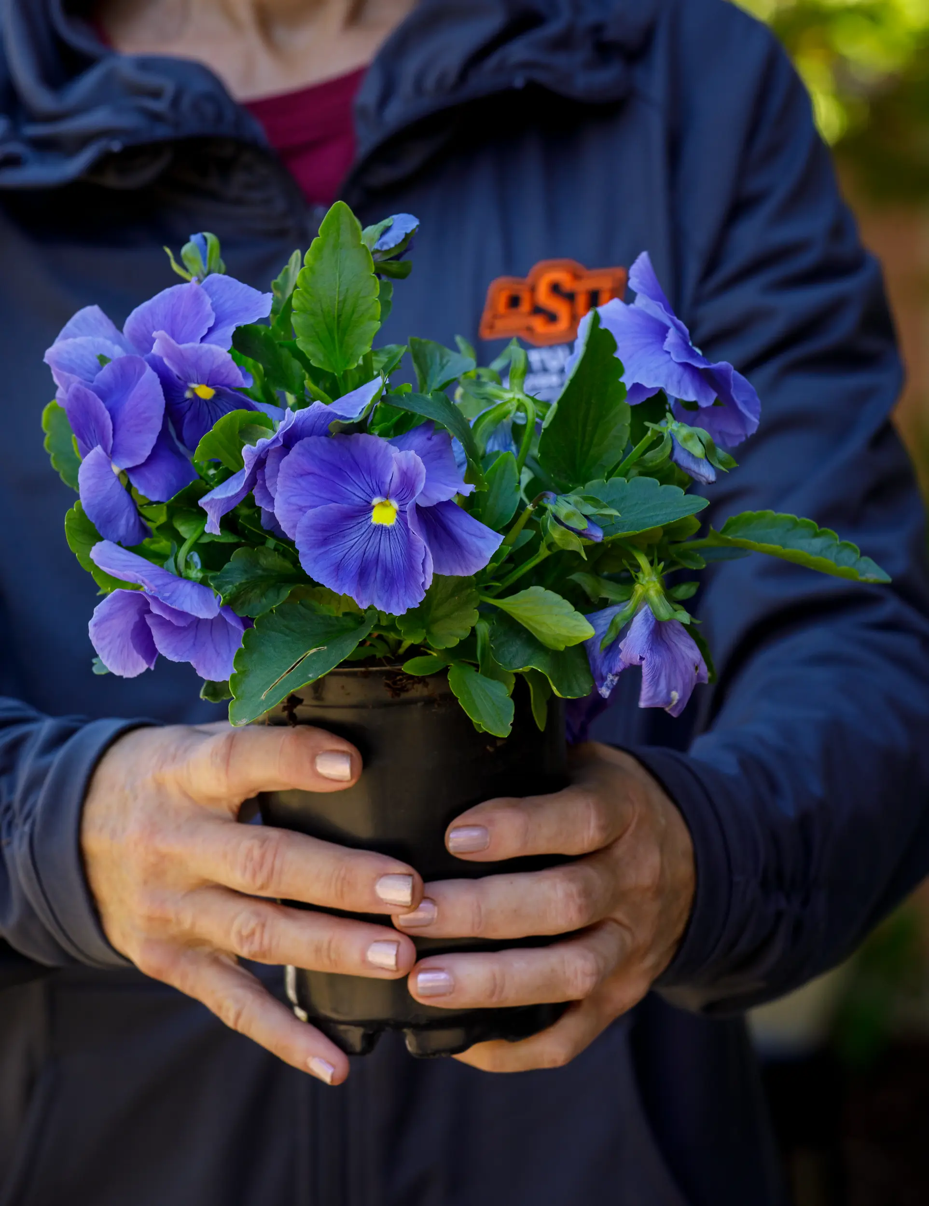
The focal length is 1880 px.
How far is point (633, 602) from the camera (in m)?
0.546
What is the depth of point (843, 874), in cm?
73.8
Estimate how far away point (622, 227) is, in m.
0.847
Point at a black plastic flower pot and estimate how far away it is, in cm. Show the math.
Position in the image: (414, 833)
Endpoints: (410, 1050), (418, 678)
Size in pixels = sqrt((418 - 410)^2 + (1050 - 678)^2) = 372 px
Actual size: about 11.7 cm
Depth = focal length * actual size / size in pixels = 1880 * 11.7 / 372 = 59.1 cm
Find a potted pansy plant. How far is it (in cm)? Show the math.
Position in the image: (398, 539)
Endpoints: (48, 352), (688, 696)
Size in pixels = sqrt((688 - 48)^2 + (696 - 352)^2) = 727 px
Actual size: about 21.1 cm
Depth = focal length * actual size / size in pixels = 1880 * 21.1 / 727 = 54.6 cm
